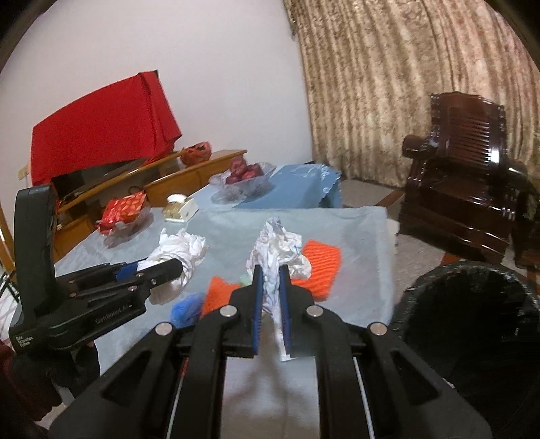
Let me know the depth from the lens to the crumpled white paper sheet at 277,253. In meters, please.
0.134 m
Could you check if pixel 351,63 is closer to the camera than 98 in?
Yes
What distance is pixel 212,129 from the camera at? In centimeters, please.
172.7 cm
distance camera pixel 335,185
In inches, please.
41.6 in
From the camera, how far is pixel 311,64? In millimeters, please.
1931 mm
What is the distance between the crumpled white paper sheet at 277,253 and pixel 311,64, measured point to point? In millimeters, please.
2669 mm
